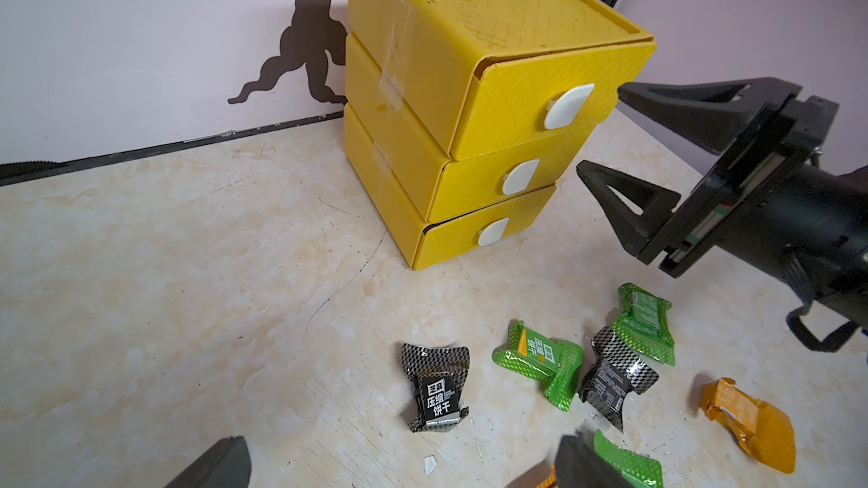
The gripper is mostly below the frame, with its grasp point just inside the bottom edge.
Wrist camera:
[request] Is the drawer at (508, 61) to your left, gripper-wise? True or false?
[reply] false
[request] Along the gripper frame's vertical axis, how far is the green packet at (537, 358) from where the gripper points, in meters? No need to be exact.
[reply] 0.14m down
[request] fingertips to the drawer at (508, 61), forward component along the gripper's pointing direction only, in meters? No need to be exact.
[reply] approx. 0.18m
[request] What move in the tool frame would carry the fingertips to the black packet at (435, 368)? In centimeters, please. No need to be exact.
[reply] 4cm to the right, 14cm down, 18cm forward
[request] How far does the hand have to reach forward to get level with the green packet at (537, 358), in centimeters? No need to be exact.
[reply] approx. 19cm
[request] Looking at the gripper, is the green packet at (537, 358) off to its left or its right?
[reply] right
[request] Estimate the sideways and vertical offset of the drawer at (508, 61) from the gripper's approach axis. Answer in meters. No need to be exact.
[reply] 0.07m to the right, 0.10m up
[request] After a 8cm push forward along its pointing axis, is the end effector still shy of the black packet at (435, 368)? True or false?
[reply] true
